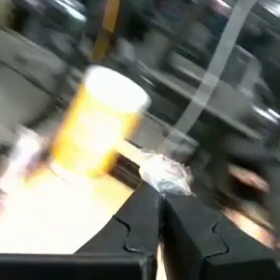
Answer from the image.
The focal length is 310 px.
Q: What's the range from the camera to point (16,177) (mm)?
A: 351
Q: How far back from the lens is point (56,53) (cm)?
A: 334.5
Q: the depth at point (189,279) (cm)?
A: 6.9
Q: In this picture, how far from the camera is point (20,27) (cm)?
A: 337.2
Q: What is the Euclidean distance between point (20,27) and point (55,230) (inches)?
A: 133.8
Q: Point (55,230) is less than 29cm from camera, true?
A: no
